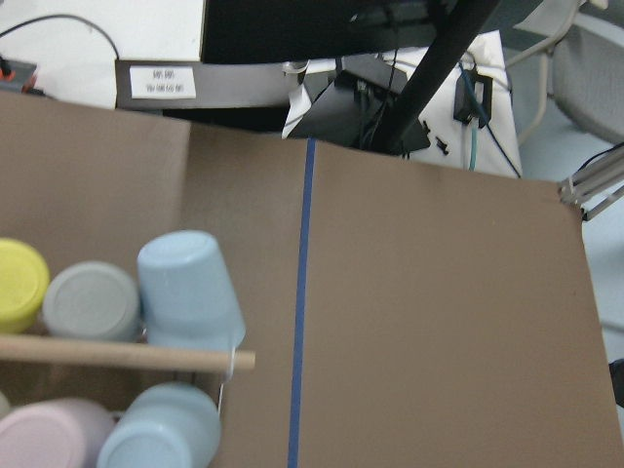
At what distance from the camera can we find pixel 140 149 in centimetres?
48.4

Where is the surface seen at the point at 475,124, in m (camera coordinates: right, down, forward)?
(0.221, -0.147, 0.614)

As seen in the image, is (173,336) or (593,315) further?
(593,315)

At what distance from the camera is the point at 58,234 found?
44.2cm

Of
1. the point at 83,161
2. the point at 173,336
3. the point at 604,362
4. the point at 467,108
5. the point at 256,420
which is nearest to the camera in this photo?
the point at 173,336

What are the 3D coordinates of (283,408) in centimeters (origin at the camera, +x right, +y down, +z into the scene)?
(-3.0, 17.4, 44.6)

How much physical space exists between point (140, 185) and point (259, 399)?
0.251m

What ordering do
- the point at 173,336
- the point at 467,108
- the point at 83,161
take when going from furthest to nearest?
the point at 467,108 > the point at 83,161 > the point at 173,336

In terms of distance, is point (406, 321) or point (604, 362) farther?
point (604, 362)

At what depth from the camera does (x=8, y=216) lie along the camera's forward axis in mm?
439

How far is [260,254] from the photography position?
481 millimetres

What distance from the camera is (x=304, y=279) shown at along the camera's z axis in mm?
484

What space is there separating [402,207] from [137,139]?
0.305m

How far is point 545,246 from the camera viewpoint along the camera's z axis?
55.7cm

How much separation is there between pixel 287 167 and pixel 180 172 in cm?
11.7

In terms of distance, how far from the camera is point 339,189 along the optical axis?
1.708ft

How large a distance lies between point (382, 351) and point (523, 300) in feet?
0.609

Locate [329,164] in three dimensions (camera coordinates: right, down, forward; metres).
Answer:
(0.019, -0.080, 0.526)

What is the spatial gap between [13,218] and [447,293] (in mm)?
459

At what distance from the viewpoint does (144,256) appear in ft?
1.001

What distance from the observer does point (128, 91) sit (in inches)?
19.31

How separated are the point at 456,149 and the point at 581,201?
0.170 metres

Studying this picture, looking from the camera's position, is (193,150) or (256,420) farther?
(193,150)
